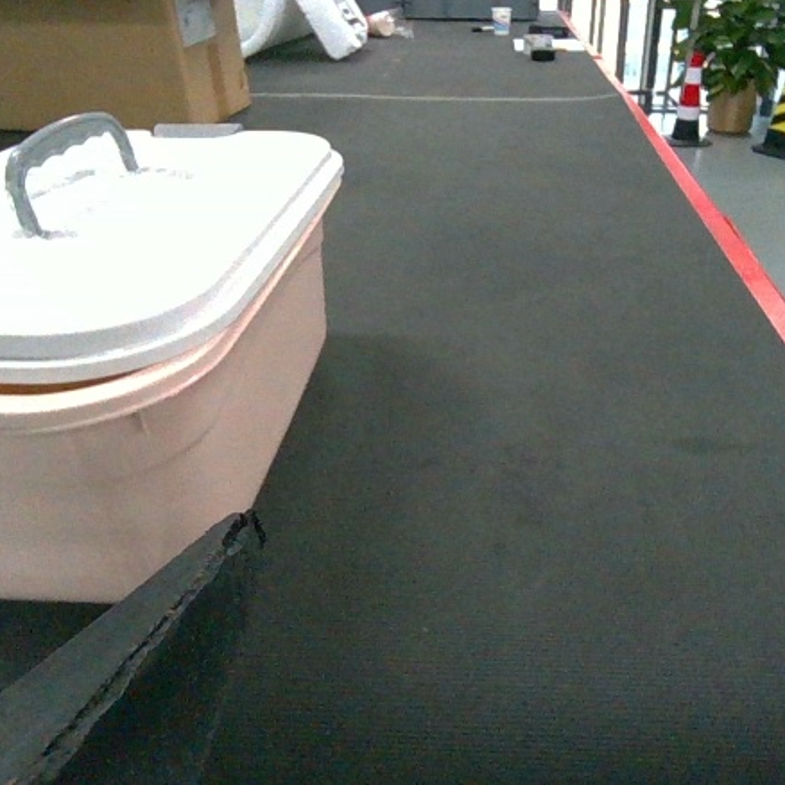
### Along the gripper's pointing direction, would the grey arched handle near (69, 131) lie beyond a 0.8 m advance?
nope

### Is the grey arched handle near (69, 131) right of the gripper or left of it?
Pretty sure it's left.

